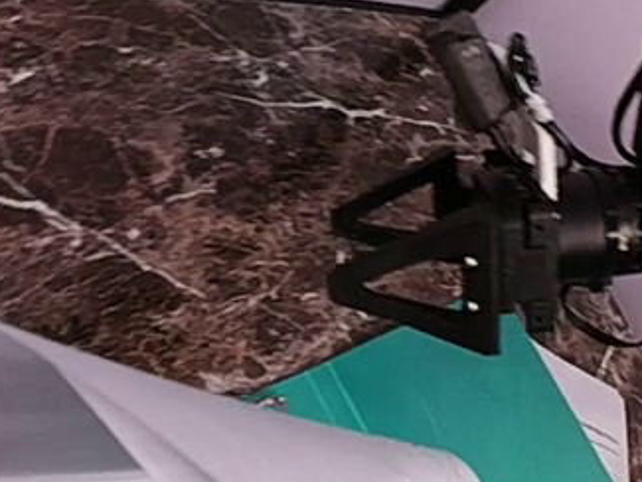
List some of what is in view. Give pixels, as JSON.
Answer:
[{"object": "raised sheet", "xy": [20, 429]}]

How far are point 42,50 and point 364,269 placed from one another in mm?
317

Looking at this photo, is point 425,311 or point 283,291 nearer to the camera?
point 425,311

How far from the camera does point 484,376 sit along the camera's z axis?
0.56m

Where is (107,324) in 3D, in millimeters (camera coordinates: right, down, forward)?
(-129, 50, 393)

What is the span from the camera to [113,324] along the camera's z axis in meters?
0.40

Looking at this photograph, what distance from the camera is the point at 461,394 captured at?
53.0cm

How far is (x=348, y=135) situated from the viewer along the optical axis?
616 millimetres

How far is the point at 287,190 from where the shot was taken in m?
0.54

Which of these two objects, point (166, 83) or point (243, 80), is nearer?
point (166, 83)

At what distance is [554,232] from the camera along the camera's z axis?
0.28 metres

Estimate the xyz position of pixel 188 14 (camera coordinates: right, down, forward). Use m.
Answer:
(-0.120, -0.199, 0.572)

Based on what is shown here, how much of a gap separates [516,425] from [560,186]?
308mm

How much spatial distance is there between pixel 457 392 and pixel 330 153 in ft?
0.76

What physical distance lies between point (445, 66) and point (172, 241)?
236 millimetres

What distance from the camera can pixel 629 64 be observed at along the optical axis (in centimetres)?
77.6

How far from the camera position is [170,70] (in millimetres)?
526

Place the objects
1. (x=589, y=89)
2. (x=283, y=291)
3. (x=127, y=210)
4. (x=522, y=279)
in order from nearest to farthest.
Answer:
(x=522, y=279) < (x=127, y=210) < (x=283, y=291) < (x=589, y=89)
